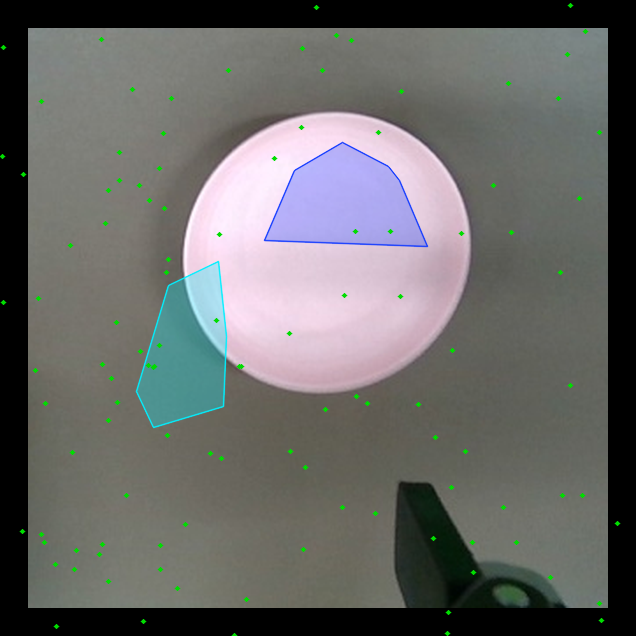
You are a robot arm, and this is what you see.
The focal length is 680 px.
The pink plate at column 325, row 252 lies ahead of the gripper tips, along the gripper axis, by 335 millimetres.
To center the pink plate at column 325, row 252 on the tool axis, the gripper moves 74 millimetres to the right and 43 millimetres up.
